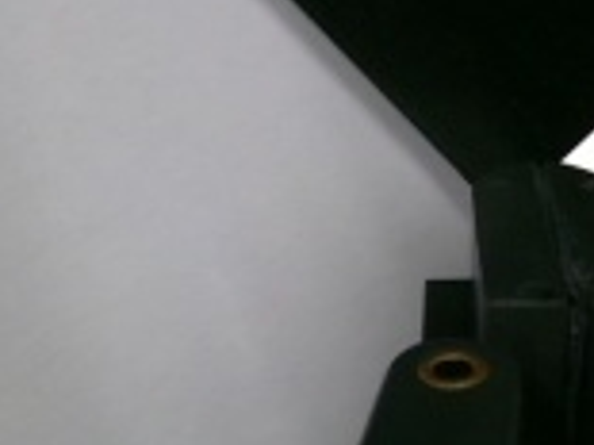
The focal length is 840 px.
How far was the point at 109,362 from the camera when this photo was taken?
0.11 metres

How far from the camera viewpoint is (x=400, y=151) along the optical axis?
116 millimetres

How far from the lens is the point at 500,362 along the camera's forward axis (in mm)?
70

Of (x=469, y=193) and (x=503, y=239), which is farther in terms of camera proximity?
(x=469, y=193)

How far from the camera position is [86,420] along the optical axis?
0.11m

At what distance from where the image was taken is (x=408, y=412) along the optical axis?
66 millimetres

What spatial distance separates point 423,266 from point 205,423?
3.3 centimetres

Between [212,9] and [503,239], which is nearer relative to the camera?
[503,239]

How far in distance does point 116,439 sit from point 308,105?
0.162ft

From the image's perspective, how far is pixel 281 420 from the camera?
0.354ft

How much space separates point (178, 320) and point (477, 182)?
42 millimetres

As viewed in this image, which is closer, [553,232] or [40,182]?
[553,232]

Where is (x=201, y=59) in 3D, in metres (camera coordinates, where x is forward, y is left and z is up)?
(0.122, 0.013, 0.023)

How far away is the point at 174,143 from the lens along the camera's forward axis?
0.390 feet

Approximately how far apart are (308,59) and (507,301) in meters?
0.06

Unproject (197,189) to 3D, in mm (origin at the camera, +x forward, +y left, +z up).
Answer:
(117, 13, 5)

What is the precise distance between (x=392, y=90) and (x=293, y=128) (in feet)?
0.05

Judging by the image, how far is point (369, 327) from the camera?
0.360 feet

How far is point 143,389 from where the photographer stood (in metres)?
0.11

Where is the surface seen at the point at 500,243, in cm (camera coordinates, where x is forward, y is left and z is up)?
(8.1, -2.0, -0.2)
